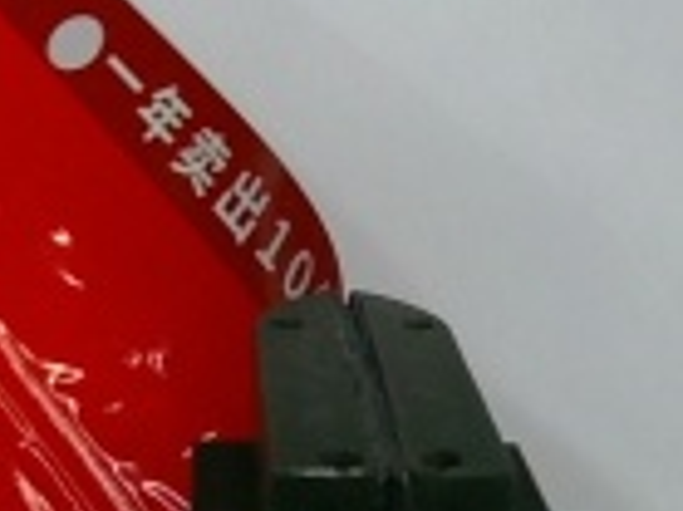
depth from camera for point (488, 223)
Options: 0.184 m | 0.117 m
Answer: 0.184 m
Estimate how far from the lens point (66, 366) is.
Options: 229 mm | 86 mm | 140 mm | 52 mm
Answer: 140 mm
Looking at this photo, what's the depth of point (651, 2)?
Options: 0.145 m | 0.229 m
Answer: 0.229 m
